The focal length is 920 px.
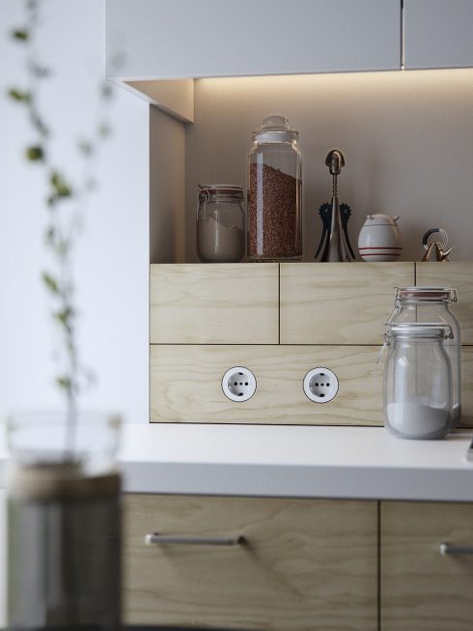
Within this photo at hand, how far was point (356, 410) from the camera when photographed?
191 centimetres

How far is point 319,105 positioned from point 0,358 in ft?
3.03

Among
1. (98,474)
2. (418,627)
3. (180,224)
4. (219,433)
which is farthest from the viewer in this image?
(180,224)

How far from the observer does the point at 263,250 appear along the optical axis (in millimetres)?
1969

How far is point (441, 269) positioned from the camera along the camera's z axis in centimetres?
188

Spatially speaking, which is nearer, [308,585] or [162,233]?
[308,585]

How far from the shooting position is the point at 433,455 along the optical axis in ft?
5.06

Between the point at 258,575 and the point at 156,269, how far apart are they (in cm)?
75

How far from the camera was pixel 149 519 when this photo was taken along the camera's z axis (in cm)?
150

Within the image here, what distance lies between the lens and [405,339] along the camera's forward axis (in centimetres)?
176

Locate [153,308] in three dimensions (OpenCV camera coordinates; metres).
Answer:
(-0.18, -0.01, 1.98)

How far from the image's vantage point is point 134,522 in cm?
150

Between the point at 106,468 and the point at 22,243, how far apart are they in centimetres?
140

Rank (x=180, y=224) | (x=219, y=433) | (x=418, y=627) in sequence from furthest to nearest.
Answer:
(x=180, y=224) > (x=219, y=433) > (x=418, y=627)

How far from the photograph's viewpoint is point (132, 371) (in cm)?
198

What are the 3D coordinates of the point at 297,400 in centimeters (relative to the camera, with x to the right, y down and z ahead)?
(13, 18, 193)

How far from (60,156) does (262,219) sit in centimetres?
47

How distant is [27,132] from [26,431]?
1466 millimetres

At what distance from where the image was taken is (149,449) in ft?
5.25

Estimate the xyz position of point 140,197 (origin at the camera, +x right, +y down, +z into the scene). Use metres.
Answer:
(-0.21, -0.25, 1.97)

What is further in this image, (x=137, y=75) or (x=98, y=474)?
(x=137, y=75)

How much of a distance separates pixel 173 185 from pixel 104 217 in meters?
0.20

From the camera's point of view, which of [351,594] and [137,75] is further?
[137,75]
